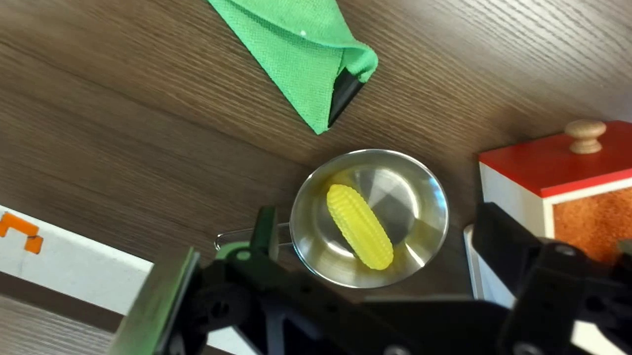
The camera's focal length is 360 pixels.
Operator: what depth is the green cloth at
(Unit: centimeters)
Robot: Looks like 28.4 centimetres.
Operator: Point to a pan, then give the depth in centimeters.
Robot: [403, 217], 33.7 centimetres
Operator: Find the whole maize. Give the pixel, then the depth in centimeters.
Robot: [360, 227], 31.6 centimetres
